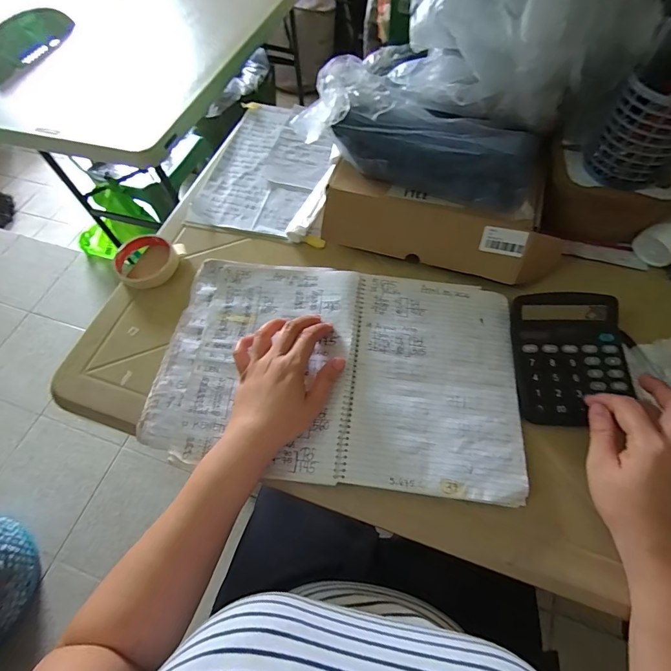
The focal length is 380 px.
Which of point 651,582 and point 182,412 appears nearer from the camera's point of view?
point 651,582

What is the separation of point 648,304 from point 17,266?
1787mm

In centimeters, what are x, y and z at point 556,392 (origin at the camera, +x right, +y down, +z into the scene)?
(23.6, 6.1, 40.7)

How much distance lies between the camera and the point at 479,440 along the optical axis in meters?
0.39

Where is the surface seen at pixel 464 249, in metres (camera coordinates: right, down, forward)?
(0.163, -0.109, 0.481)

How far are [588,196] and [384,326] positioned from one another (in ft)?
0.95

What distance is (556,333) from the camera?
429 mm

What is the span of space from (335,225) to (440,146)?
16.0cm

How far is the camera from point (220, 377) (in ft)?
1.44

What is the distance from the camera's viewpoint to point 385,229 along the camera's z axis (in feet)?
1.65

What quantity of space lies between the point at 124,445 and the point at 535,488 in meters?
1.09

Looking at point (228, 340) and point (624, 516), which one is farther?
point (228, 340)

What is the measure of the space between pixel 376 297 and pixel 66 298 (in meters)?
1.40

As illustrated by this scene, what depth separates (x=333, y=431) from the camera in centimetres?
39.3

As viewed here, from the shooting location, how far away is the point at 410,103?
1.492ft

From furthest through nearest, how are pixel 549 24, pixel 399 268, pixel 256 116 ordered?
pixel 256 116, pixel 399 268, pixel 549 24

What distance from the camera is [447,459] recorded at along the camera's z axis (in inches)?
15.06

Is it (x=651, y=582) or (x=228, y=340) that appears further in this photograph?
(x=228, y=340)

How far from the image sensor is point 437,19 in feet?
1.28

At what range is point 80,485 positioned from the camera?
104.4 centimetres

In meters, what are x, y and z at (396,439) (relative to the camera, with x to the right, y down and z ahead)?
(0.063, 0.108, 0.393)

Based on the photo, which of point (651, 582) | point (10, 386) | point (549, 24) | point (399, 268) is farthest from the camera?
point (10, 386)

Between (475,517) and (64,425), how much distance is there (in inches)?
47.12
